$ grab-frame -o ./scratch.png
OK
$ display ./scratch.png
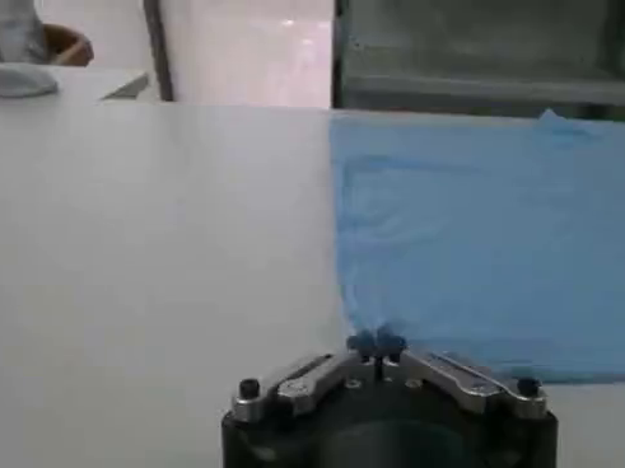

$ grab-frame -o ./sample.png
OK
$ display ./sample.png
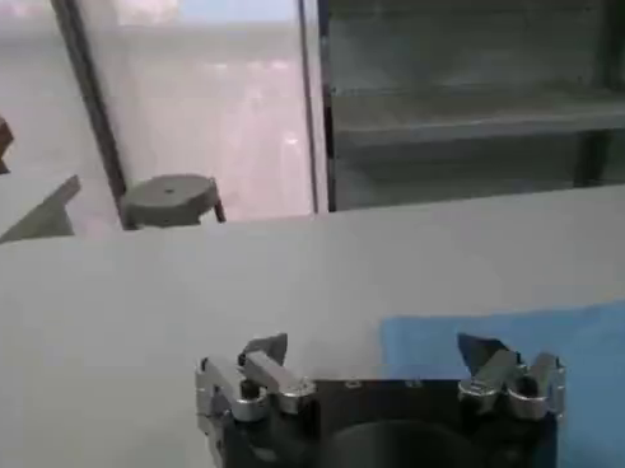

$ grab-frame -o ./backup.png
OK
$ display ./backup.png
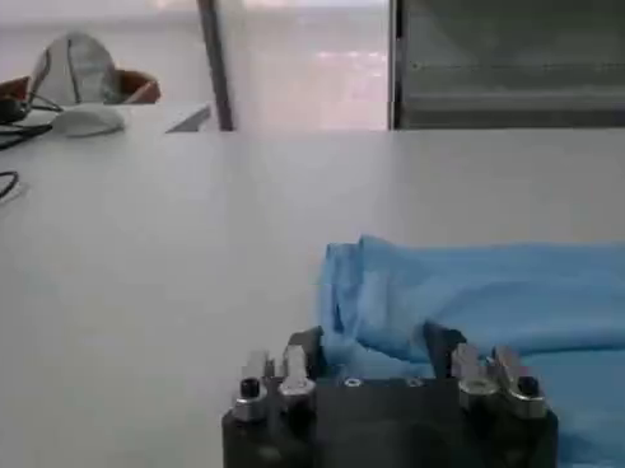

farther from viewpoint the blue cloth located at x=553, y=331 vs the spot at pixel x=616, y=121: The spot at pixel x=616, y=121.
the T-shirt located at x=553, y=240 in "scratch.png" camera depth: 33.8 centimetres.
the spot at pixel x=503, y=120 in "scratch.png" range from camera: 61.9 centimetres.
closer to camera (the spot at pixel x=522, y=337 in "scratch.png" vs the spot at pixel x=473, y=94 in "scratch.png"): The spot at pixel x=522, y=337 in "scratch.png".
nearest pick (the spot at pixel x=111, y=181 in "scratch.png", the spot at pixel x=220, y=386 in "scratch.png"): The spot at pixel x=220, y=386 in "scratch.png".
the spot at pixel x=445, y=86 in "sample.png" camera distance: 124.9 centimetres.
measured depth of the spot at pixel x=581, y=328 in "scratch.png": 25.2 centimetres.
